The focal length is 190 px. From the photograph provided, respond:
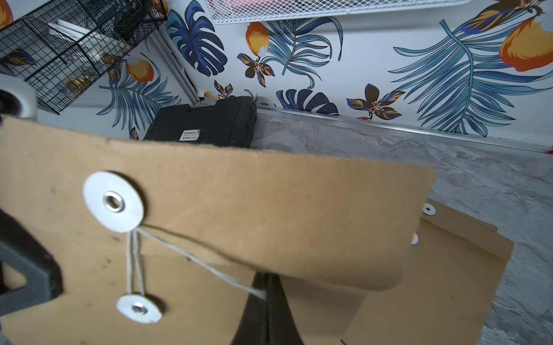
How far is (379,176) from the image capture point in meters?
0.066

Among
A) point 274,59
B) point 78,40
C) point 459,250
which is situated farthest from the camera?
point 274,59

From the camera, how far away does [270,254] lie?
80 mm

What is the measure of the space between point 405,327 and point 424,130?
412 mm

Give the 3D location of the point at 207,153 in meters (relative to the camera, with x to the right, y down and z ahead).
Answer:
(-0.022, -0.005, 0.070)

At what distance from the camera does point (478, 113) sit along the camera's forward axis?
422 millimetres

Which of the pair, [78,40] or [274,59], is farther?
[274,59]

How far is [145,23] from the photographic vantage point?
530 millimetres

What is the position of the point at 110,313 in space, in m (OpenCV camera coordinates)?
(-0.092, 0.079, 0.113)

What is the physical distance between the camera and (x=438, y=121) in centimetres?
47.5

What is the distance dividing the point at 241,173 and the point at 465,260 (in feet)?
1.519

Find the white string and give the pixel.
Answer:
[194, 258]

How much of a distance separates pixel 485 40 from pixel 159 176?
52.7 centimetres

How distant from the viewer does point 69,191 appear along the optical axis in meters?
0.087

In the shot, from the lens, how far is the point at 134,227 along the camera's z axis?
0.084 metres

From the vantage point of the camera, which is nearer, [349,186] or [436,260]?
[349,186]

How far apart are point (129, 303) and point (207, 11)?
2.069 feet

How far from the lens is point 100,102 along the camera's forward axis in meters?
0.572
